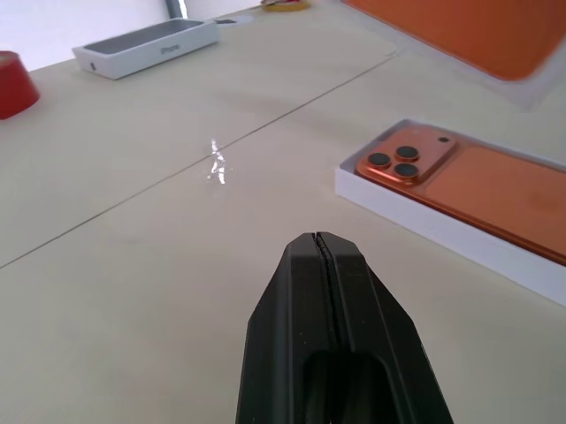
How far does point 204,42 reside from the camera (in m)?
0.514

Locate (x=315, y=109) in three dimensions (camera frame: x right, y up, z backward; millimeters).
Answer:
(31, 101, -340)

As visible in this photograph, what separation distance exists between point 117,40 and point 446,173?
1.584ft

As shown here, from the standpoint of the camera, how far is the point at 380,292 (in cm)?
7.0

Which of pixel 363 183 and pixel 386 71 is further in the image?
pixel 386 71

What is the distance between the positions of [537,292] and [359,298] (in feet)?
0.495

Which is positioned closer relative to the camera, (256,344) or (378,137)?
(256,344)

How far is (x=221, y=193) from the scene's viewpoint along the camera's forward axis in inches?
9.80

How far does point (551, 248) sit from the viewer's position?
159mm

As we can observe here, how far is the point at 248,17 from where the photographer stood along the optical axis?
0.652 metres

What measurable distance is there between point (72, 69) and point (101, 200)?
367 mm

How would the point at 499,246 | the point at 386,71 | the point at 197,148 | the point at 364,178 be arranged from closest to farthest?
the point at 499,246, the point at 364,178, the point at 197,148, the point at 386,71

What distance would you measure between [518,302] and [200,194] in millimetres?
200

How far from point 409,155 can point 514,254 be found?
3.30 inches

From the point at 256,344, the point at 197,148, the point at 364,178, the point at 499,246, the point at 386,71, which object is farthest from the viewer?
the point at 386,71

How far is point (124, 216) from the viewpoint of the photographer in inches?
9.49

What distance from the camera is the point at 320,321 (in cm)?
6.1

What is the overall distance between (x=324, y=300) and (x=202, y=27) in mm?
538

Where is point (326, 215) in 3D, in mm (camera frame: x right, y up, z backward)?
(28, -2, -223)

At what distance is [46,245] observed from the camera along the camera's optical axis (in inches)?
8.92

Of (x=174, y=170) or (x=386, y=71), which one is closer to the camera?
(x=174, y=170)

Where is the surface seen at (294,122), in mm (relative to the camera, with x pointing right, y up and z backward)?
(10, 84, -323)

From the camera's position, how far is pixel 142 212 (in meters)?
0.242
